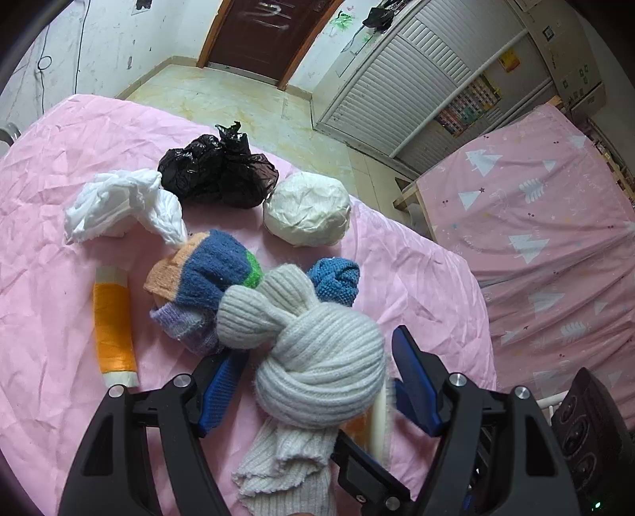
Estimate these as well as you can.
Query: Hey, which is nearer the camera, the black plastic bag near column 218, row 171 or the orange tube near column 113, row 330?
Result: the orange tube
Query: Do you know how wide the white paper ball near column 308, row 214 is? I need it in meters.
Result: about 0.055 m
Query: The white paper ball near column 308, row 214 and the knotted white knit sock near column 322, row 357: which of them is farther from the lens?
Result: the white paper ball
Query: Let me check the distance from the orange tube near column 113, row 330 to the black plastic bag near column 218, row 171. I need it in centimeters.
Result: about 9.8 cm
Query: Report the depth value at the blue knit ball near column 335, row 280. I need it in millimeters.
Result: about 134 mm
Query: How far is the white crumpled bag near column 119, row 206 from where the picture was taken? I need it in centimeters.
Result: about 6.2 cm
